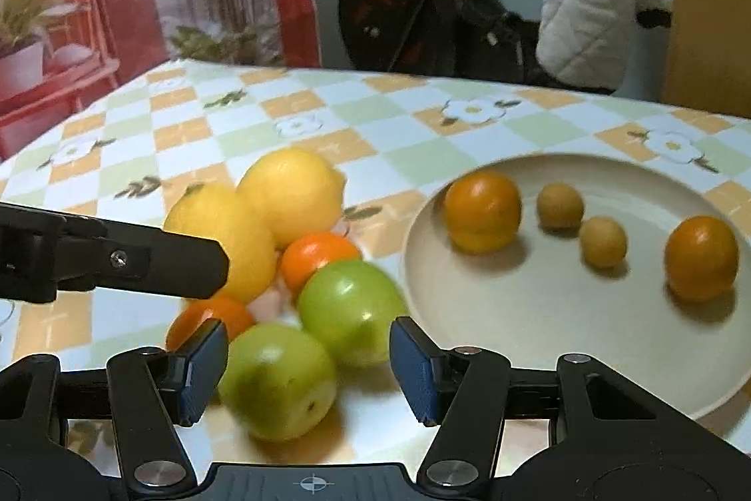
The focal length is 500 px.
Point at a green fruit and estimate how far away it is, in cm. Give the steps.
Pixel: (280, 378)
Edge pixels: (233, 415), (322, 344)
Apparent span = √((322 − 233)² + (415 − 344)²) = 114 px
Physical span ≈ 4.4 cm
Depth = focal length × physical span ÷ apparent span = 500 × 4.4 ÷ 114 = 19.3 cm
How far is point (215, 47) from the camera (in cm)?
108.8
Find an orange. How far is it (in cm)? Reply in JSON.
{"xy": [702, 255], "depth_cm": 18.1}
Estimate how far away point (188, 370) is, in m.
0.10
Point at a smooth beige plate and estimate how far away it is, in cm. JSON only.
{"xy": [531, 303], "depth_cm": 22.7}
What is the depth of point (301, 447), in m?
0.19
